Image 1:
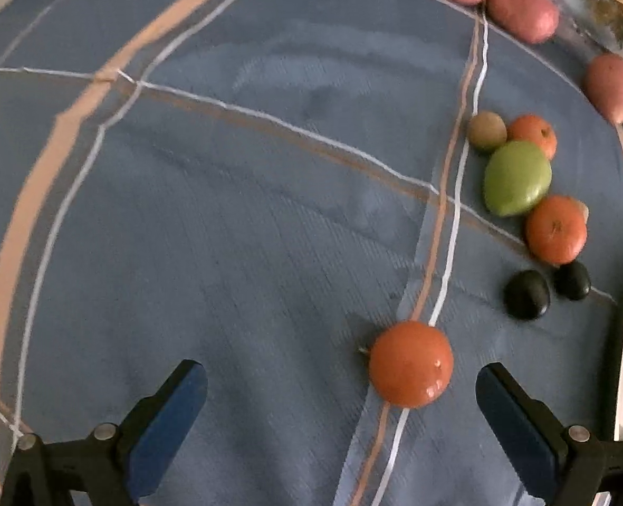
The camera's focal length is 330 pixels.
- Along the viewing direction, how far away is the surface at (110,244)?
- ~13.4 centimeters
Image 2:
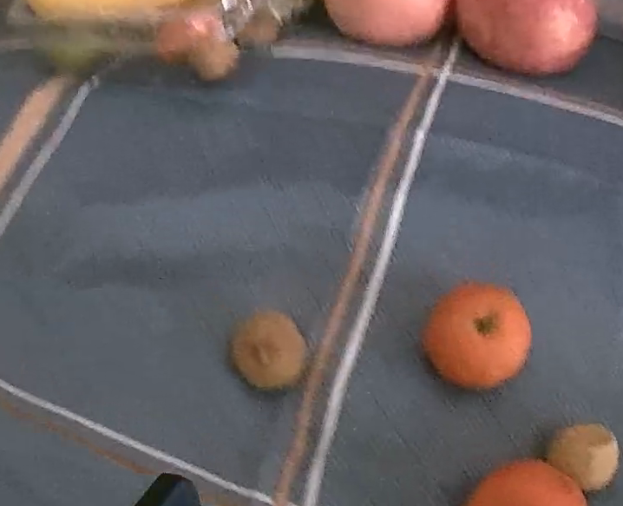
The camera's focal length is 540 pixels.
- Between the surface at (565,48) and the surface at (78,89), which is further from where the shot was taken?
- the surface at (78,89)
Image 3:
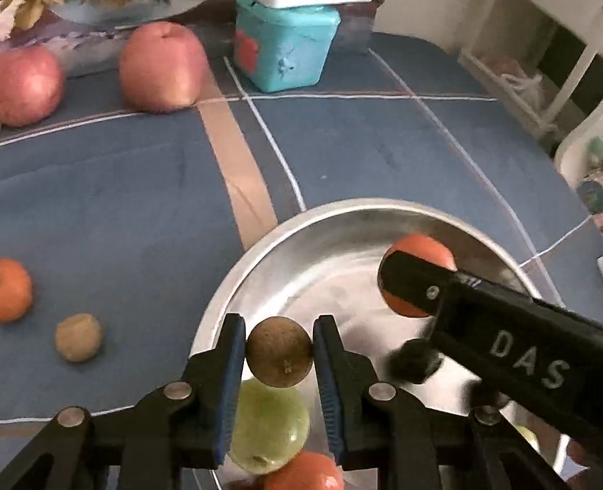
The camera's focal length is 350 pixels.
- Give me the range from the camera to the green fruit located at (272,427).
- ~12.4 centimeters
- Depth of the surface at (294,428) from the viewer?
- ~12.9 centimeters
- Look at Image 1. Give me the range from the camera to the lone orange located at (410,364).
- ~11.1 centimeters
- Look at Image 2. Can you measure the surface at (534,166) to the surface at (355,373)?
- ~12.5 centimeters
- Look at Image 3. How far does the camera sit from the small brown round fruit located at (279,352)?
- ~11.6 centimeters
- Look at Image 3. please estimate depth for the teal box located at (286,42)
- ~26.0 centimeters
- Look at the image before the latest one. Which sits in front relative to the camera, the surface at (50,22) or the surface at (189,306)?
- the surface at (189,306)
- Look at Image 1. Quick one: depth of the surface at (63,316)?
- ~12.2 centimeters
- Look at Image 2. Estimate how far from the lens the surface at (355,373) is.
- ~18.5 centimeters
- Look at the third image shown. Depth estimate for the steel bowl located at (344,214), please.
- ~20.2 centimeters
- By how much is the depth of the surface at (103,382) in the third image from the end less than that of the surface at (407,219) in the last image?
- 10.0 centimeters
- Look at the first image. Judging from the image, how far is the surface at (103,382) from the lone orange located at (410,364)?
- ~13.4 centimeters
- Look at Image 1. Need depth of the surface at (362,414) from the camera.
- ~12.8 centimeters
